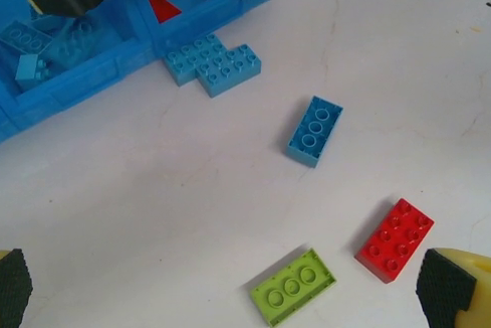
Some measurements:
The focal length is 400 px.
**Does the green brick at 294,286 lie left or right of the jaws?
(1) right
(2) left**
1

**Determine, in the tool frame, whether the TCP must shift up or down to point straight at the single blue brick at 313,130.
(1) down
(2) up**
1

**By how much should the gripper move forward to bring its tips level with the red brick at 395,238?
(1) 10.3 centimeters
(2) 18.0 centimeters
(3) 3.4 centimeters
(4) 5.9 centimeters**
2

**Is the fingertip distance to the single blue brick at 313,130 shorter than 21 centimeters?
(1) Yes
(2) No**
2

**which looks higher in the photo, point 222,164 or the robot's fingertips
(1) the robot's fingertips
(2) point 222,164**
2

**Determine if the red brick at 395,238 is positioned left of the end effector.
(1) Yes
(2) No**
2

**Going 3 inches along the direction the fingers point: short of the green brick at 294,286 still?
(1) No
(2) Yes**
2

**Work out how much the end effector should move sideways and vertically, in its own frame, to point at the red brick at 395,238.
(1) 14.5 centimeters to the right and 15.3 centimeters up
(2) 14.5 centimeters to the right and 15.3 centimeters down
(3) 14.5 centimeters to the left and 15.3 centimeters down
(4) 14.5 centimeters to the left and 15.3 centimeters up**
2

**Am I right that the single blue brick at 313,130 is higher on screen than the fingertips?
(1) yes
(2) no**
1

